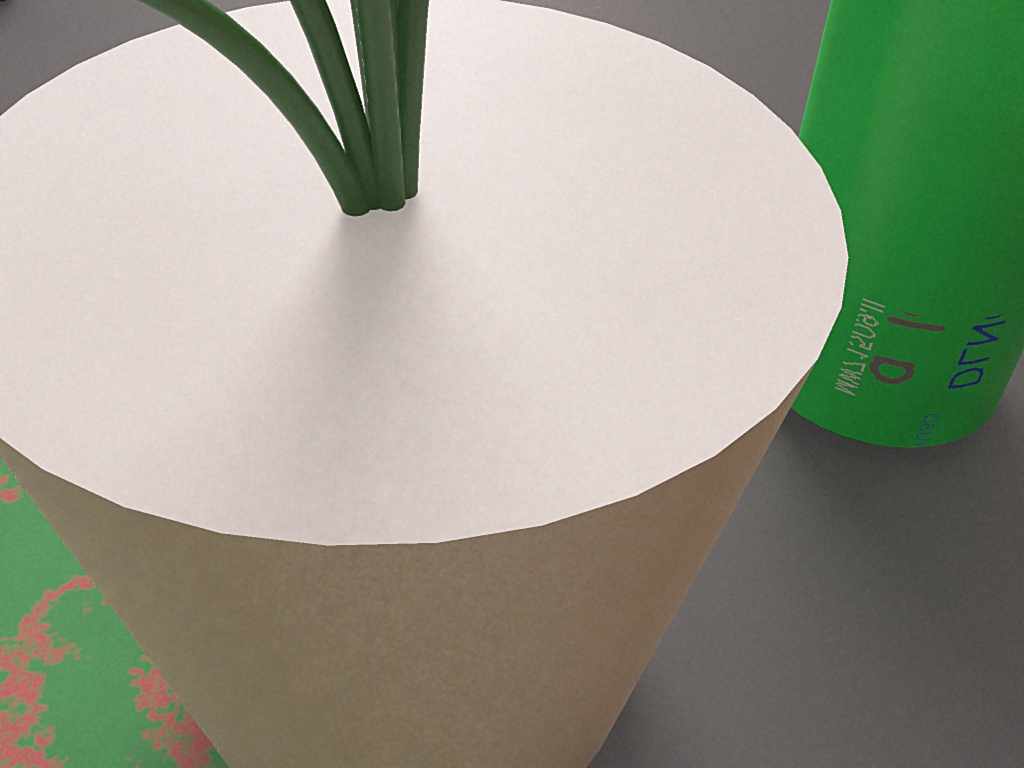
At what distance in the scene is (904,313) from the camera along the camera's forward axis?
0.25m

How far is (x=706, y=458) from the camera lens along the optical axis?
12.6 centimetres

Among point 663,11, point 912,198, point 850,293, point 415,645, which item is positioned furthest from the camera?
point 663,11

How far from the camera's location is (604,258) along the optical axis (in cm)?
15.1

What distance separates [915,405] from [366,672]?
17.4 cm

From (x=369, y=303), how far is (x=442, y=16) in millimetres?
80

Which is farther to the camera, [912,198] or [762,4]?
[762,4]

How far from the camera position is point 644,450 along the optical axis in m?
0.13

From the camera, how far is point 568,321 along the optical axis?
0.14 metres

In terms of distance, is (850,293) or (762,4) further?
(762,4)

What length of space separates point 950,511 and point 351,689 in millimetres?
179

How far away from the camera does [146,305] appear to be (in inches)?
5.57

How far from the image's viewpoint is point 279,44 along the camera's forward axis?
0.19 meters

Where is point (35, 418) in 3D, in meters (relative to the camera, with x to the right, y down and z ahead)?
(-0.053, 0.004, 0.127)

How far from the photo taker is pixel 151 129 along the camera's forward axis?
6.73 inches

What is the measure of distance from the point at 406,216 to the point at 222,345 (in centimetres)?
3.4

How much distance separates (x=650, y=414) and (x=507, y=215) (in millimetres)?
42

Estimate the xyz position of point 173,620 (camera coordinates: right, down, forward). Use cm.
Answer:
(-4.3, 3.0, 14.3)

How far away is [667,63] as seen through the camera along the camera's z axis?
0.19 meters

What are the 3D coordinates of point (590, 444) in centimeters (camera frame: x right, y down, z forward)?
(0.9, 0.7, 12.7)

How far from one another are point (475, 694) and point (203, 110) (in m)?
0.10

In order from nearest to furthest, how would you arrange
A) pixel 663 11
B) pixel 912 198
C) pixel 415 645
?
pixel 415 645, pixel 912 198, pixel 663 11
